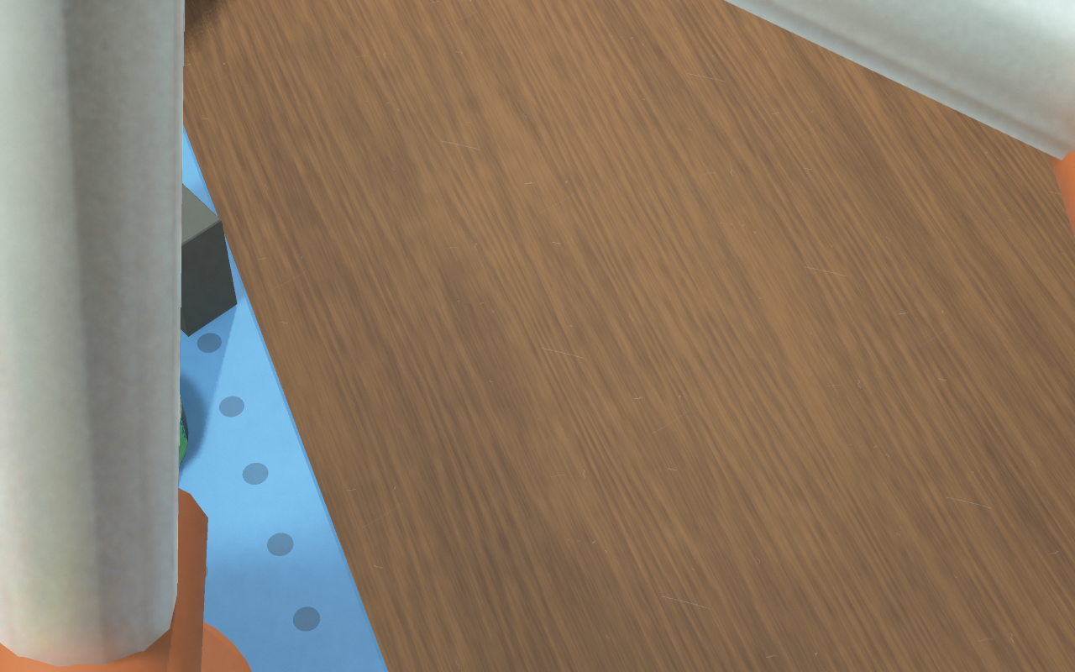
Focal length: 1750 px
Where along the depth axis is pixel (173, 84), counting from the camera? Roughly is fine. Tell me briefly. Somewhere near 46cm.
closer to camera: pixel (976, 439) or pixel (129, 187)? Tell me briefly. Looks like pixel (129, 187).
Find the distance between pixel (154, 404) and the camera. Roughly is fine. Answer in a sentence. I'd estimate 57cm.
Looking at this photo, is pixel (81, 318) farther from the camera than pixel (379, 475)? Nope.
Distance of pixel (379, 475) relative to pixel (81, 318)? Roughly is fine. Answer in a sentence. It comes to 115cm.
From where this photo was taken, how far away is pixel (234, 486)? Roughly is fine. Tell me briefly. About 94cm.
